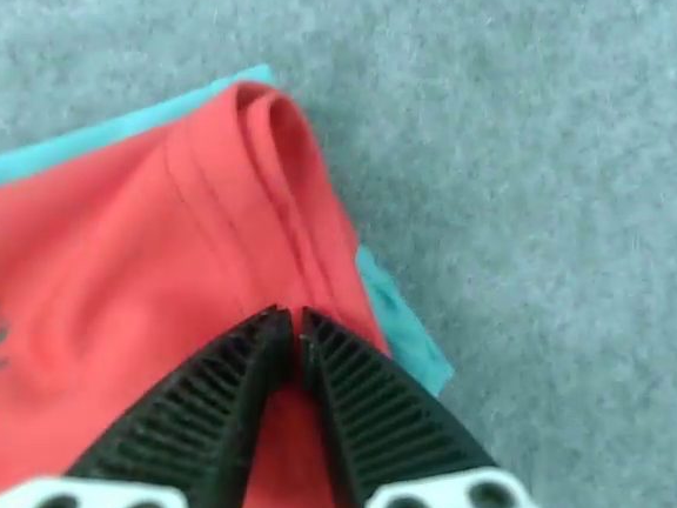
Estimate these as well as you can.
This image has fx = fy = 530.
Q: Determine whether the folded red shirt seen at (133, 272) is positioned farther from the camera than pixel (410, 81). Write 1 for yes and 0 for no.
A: 0
